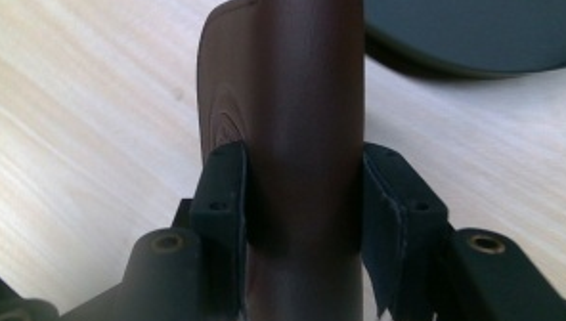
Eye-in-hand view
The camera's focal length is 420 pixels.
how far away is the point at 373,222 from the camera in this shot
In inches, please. 3.4in
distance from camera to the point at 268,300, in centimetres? 9.7cm
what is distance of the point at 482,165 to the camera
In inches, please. 7.2in
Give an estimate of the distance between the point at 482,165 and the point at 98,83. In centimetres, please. 19.0cm
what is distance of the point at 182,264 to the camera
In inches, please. 2.6in
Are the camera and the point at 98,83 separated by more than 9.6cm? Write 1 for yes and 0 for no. 1
